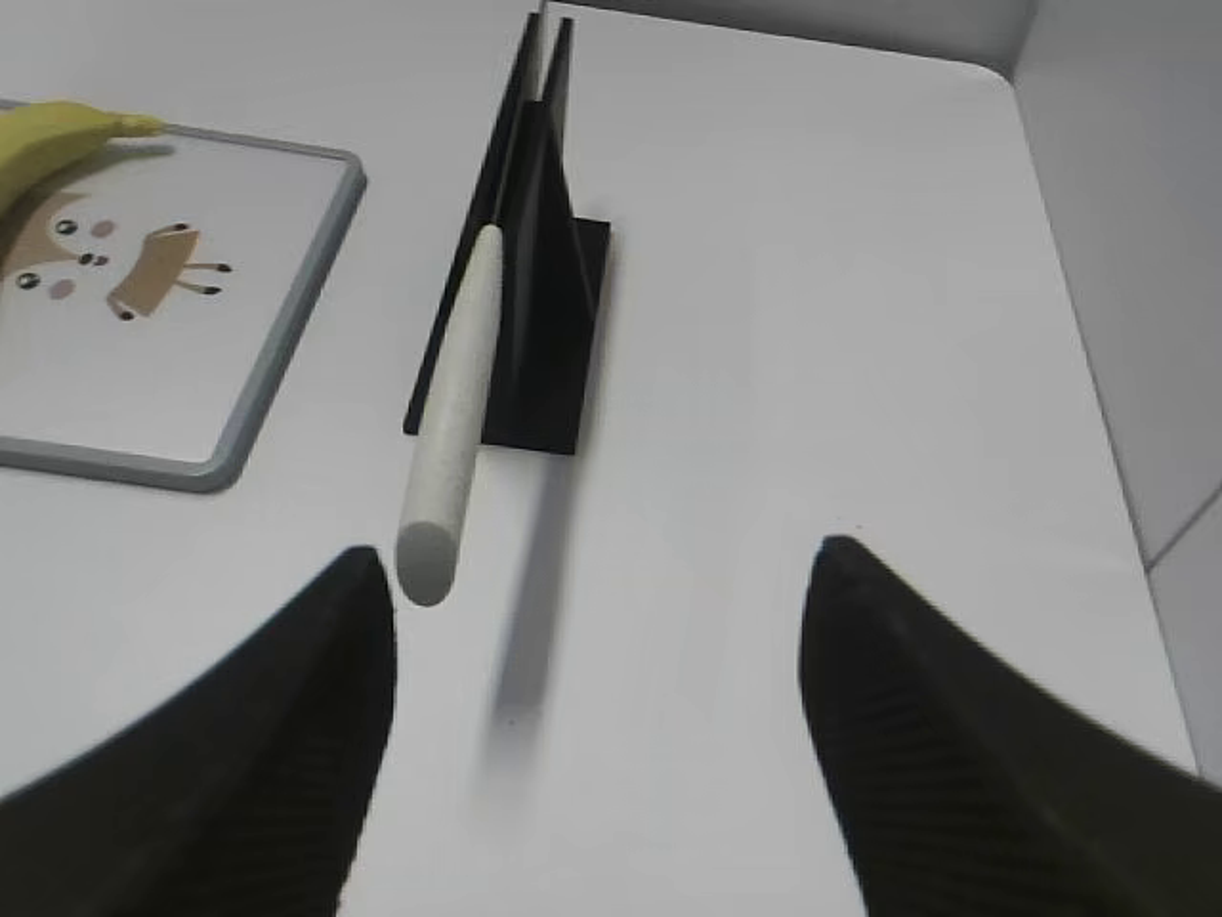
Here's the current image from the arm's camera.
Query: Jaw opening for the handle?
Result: 0.8in.
